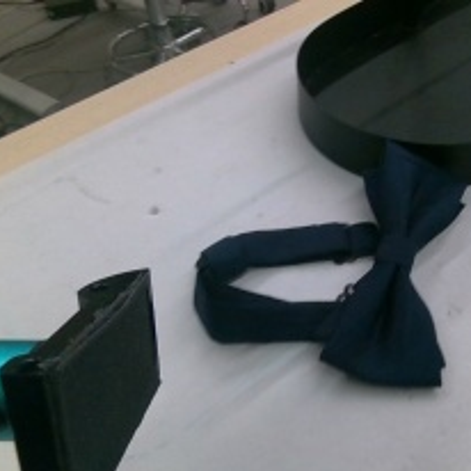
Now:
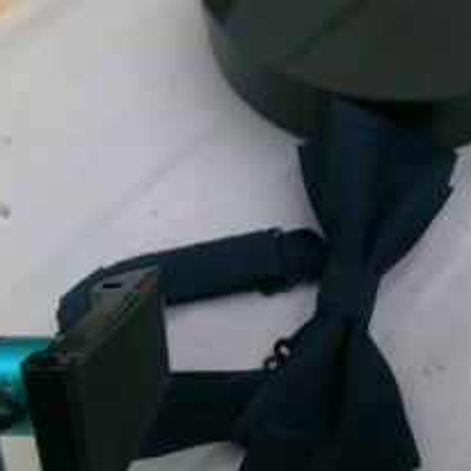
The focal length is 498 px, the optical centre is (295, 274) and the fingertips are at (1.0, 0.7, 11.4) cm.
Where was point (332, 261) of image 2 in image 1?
[384, 236]
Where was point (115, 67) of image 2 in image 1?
[233, 132]
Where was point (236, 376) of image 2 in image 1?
[317, 304]
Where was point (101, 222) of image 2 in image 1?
[223, 218]
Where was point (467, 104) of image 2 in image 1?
out of view
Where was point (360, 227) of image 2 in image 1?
[403, 214]
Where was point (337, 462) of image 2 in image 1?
[388, 353]
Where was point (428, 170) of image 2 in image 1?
[448, 189]
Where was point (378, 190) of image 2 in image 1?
[415, 197]
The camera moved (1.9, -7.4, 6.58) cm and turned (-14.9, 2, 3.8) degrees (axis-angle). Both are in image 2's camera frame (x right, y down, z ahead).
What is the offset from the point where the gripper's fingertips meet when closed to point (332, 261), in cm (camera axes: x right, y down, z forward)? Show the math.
Same point in image 1: (384, 236)
Lens distortion: small
With the camera's turn undone = (384, 236) rotated by (14.9, -2, -3.8) degrees = (363, 95)
Disparity in y = 95 − 261 = -166 px
Pixels from centre = 95 − 274 = -179 px
Depth = (focal length × move down − pixels from centre × move ahead) ÷ disparity = (498 × (-7.4) − (-179) × 6.58) ÷ (-166) = (-3685.2 − (-1177.82)) ÷ (-166) = -2507.38 ÷ (-166) = 15.1 cm
Right of the camera = (x − centre x) × depth ÷ focal length = (332 − 295) × 15.1 ÷ 498 = 1.1 cm
Down from the camera = (y − centre y) × depth ÷ focal length = (261 − 274) × 15.1 ÷ 498 = -0.4 cm
Offset = (right, down, depth) − fingertips = (1.1, -0.4, 15.1) − (1.0, 0.7, 11.4) = (0.1, -1.1, 3.7) cm
Between the fingers? no
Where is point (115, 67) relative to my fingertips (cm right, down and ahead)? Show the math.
Same point in image 1: (233, 132)
Lens distortion: small
With the camera's turn undone = (233, 132) rotated by (14.9, -2, -3.8) degrees = (192, -18)
Disparity in y = -18 − 67 = -85 px
Pixels from centre = -18 − 274 = -292 px
Depth = (focal length × move down − pixels from centre × move ahead) ÷ disparity = (498 × (-7.4) − (-292) × 6.58) ÷ (-85) = (-3685.2 − (-1921.36)) ÷ (-85) = -1763.84 ÷ (-85) = 20.8 cm
Right of the camera = (x − centre x) × depth ÷ focal length = (115 − 295) × 20.8 ÷ 498 = -7.5 cm
Down from the camera = (y − centre y) × depth ÷ focal length = (67 − 274) × 20.8 ÷ 498 = -8.6 cm
Offset = (right, down, depth) − fingertips = (-7.5, -8.6, 20.8) − (1.0, 0.7, 11.4) = (-8.5, -9.3, 9.4) cm
Between the fingers? no
